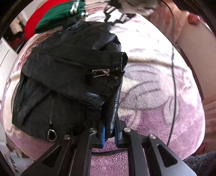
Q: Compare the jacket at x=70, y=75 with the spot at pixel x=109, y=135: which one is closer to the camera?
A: The spot at pixel x=109, y=135.
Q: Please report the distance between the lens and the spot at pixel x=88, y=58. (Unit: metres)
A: 0.133 metres.
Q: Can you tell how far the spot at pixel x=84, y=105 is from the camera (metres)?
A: 0.127 metres.
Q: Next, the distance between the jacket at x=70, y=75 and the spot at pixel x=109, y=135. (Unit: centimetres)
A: 11.5 centimetres.
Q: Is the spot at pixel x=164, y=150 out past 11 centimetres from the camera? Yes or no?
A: No.
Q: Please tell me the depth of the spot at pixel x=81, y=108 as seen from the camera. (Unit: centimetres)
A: 12.6 centimetres.
